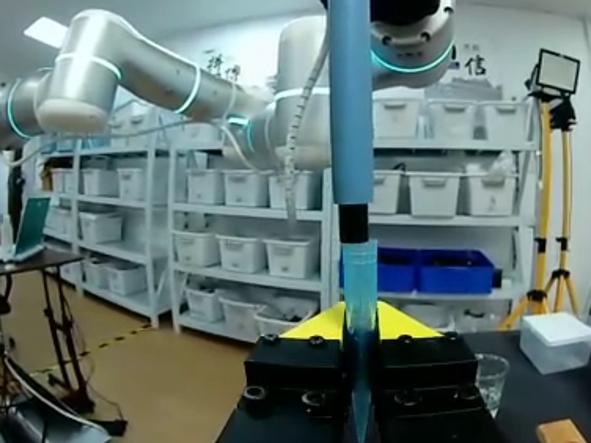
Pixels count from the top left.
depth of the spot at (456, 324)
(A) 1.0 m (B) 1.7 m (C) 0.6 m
(B) 1.7 m
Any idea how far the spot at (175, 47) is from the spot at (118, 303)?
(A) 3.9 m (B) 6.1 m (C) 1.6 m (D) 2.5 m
(D) 2.5 m
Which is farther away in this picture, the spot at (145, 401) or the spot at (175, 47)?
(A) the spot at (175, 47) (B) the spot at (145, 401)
(A) the spot at (175, 47)
